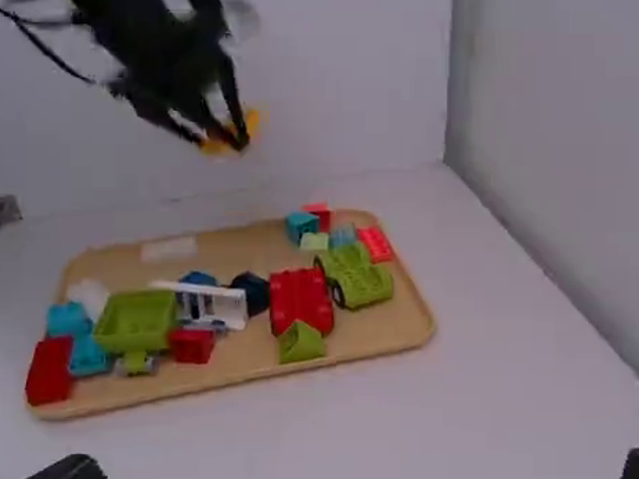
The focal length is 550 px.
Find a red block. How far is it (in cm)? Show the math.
Pixel: (49, 370)
Edges: (28, 372), (70, 371)
Size in pixels = √((70 - 28)² + (372 - 371)²) = 42 px
Actual size ≈ 3.5 cm
Depth = focal length · actual size / size in pixels = 550 · 3.5 / 42 = 45.8 cm
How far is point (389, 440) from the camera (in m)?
0.437
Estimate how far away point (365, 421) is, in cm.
45.3
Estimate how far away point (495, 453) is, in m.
0.425
